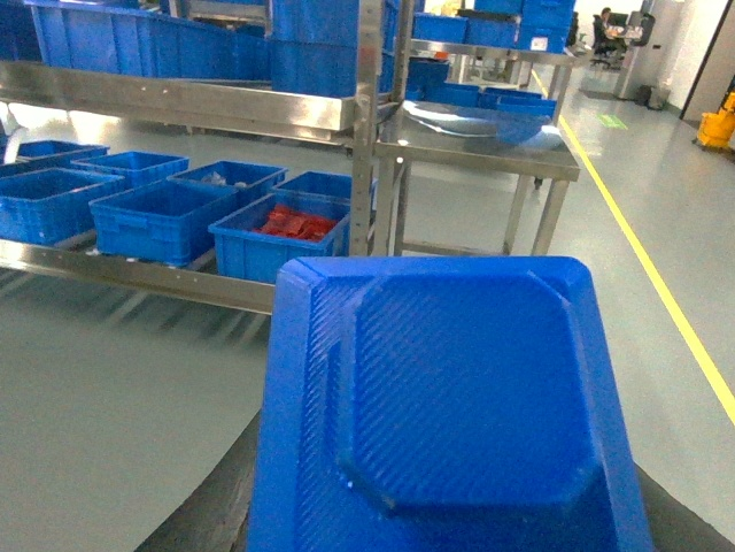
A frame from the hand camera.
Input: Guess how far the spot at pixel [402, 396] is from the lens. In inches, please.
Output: 2.6 in
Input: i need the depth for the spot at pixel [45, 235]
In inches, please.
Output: 58.0 in
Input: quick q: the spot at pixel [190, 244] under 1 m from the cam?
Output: no
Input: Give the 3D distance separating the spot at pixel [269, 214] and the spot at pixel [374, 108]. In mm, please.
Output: 684 mm
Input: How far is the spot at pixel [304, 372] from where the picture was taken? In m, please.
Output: 0.072 m
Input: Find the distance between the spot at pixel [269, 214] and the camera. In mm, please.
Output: 1731 mm
